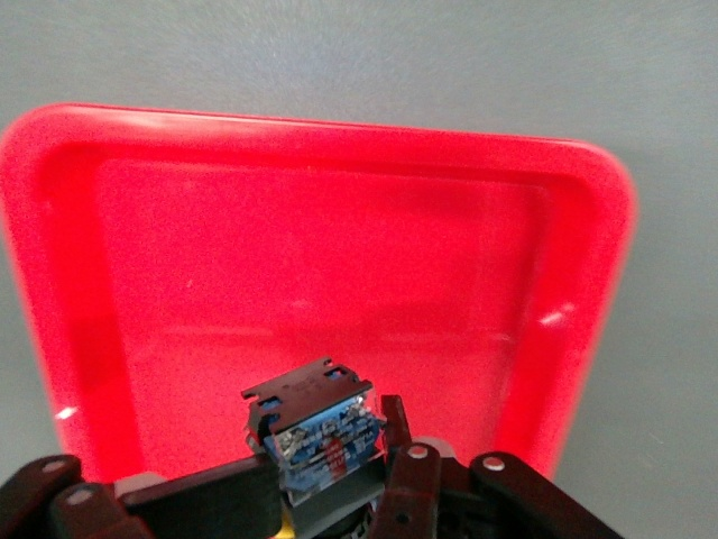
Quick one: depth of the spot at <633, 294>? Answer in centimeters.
23.6 cm.
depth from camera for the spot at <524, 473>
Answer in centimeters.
10.6 cm.
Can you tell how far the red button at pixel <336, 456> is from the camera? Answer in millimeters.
130 mm.
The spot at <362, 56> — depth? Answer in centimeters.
18.3 cm.
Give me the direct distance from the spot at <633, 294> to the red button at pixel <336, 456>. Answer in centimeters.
19.4 cm.
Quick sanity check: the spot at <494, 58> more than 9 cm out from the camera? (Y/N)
Y.
